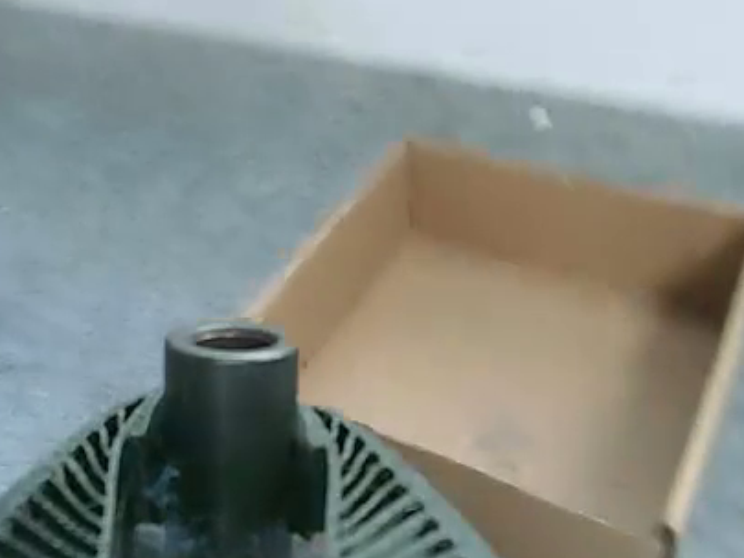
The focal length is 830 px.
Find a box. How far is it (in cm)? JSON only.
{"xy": [535, 327], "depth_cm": 34.4}
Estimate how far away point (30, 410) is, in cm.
34.7
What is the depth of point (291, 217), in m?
0.428
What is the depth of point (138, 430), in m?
0.112
